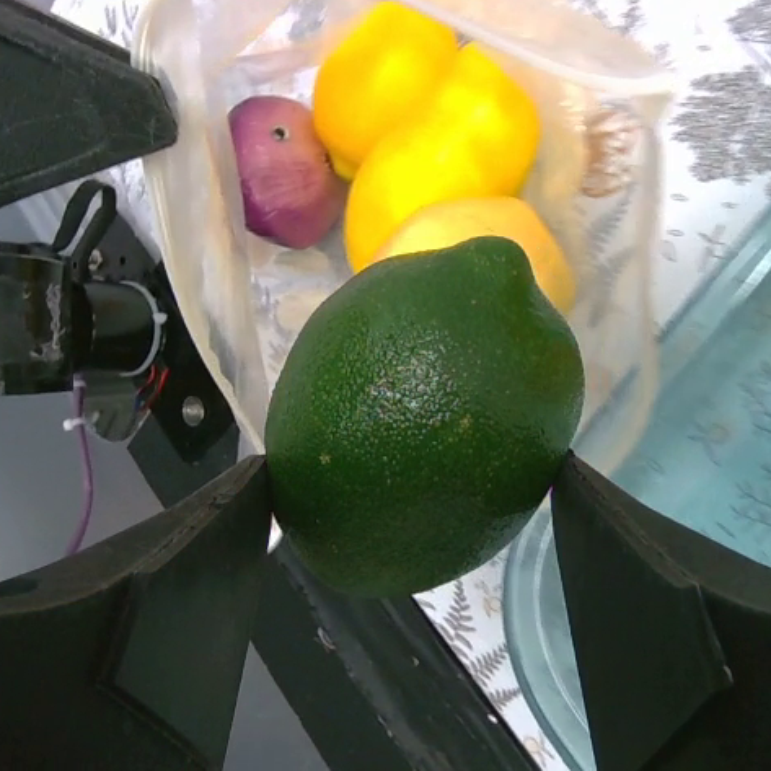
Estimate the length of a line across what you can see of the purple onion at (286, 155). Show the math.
Actual size ≈ 7.5 cm
Endpoints: (277, 97), (302, 248)
Size in the image = √((302 - 277)² + (248 - 97)²) = 153 px
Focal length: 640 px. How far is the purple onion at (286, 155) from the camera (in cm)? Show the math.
Distance = focal length · actual size / size in the image = 640 · 7.5 / 153 = 31.4 cm
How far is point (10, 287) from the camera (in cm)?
33.1
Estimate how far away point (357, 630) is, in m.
0.374
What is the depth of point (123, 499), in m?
0.475
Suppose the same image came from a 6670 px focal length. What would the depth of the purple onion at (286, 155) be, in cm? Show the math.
Distance = focal length · actual size / size in the image = 6670 · 7.5 / 153 = 327.0 cm
